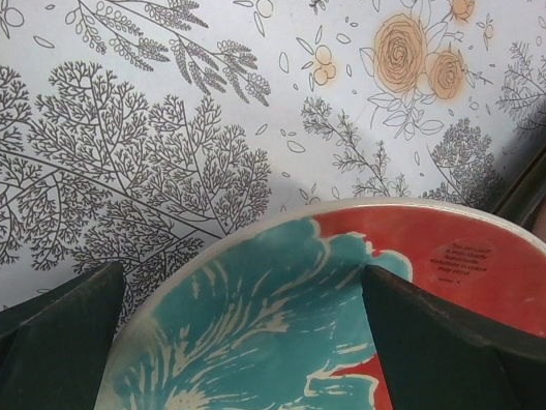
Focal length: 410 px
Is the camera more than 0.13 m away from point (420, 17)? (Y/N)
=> Y.
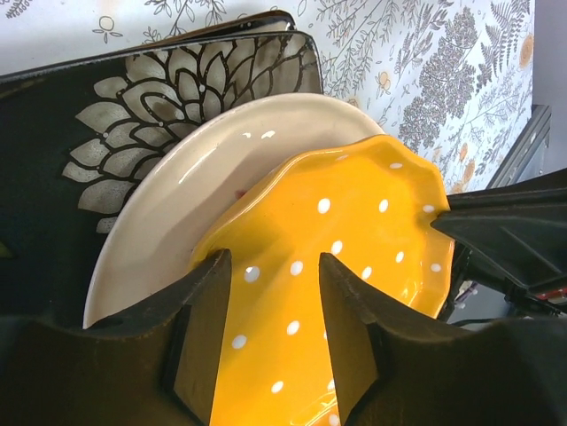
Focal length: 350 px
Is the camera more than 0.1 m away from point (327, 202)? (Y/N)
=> Y.
